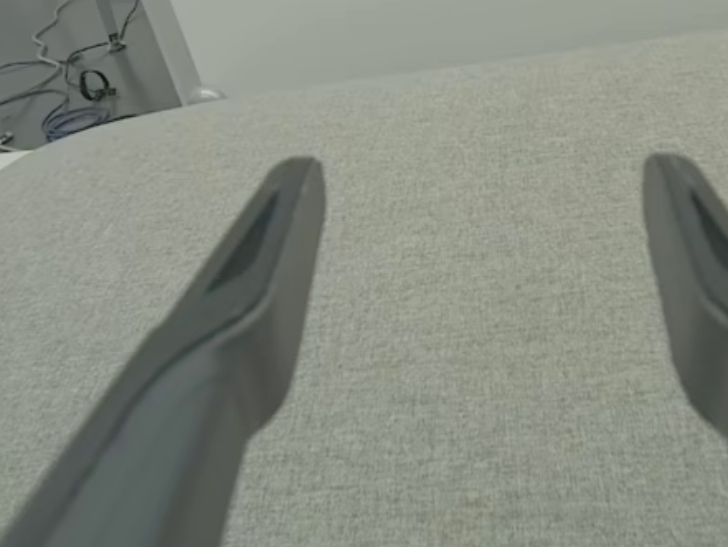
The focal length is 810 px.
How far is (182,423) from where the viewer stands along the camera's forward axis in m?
0.076

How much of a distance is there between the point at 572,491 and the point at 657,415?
0.037 m

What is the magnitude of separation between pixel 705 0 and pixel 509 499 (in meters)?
0.560

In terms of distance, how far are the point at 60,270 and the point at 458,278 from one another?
0.655 feet

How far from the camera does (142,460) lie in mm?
73

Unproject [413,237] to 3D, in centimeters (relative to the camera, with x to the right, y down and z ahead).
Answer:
(2.2, -1.6, 34.5)

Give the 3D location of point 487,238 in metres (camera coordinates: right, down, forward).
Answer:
(0.052, -0.015, 0.332)

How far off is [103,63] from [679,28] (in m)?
1.359

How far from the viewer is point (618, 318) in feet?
0.924

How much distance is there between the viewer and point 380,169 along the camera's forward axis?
0.395m

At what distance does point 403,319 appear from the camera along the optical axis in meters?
0.310

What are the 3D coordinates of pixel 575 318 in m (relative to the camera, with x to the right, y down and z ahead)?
(0.075, 0.016, 0.287)

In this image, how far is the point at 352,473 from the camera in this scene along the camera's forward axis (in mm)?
270

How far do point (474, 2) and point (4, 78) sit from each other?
4.584 feet

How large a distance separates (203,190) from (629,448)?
25.7 centimetres

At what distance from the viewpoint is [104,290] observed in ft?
1.244

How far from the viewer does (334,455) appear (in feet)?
0.907

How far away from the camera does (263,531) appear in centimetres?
26.5
